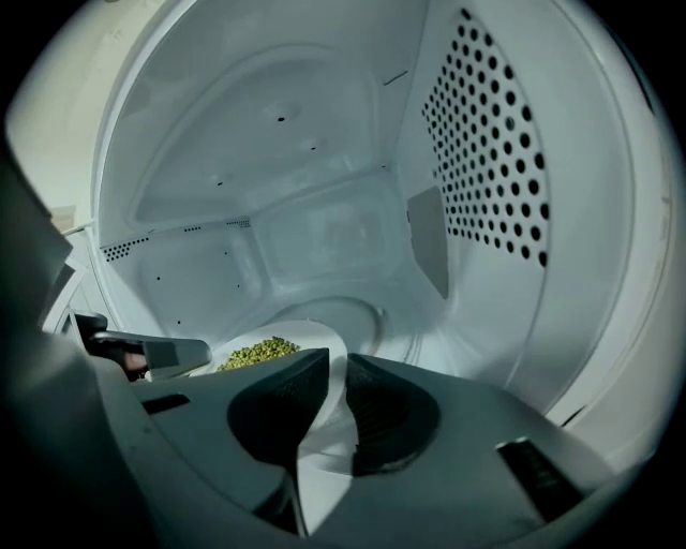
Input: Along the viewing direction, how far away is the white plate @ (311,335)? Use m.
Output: Maybe 0.136 meters.
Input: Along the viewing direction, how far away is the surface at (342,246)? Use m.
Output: Maybe 0.270 meters.
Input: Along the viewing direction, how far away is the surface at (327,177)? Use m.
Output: Maybe 0.209 meters.
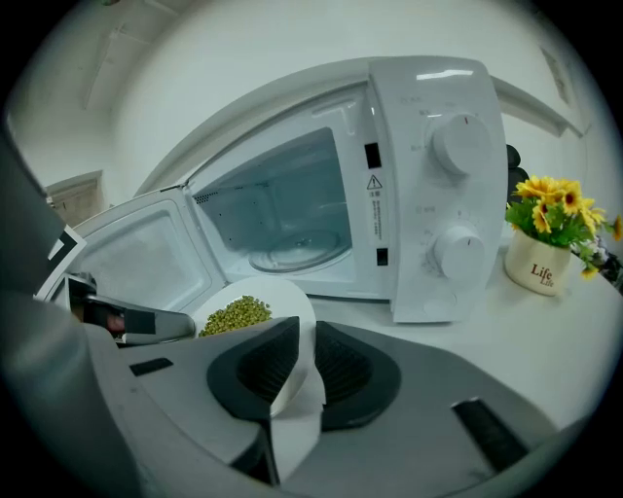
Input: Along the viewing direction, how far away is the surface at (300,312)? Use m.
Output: Maybe 0.126 meters.
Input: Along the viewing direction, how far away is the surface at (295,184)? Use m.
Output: Maybe 0.410 meters.
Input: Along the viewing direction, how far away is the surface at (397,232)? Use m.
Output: Maybe 0.112 meters.
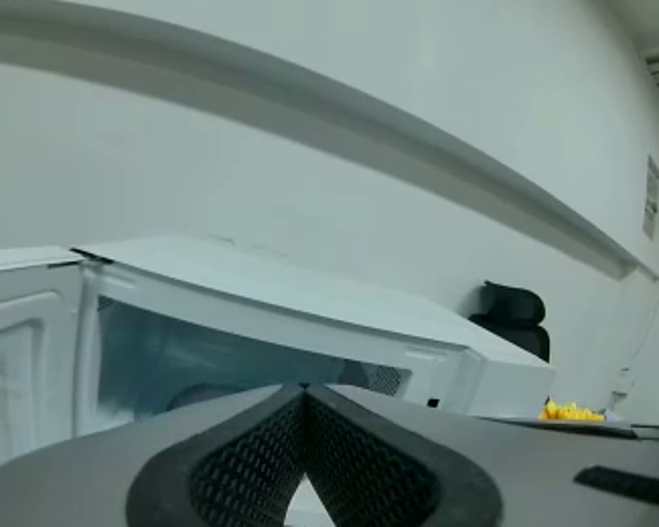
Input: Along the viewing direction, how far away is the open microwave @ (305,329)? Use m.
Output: Maybe 0.242 meters.
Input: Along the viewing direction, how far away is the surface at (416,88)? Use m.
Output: Maybe 0.812 meters.
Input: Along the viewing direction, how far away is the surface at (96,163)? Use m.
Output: Maybe 0.679 meters.
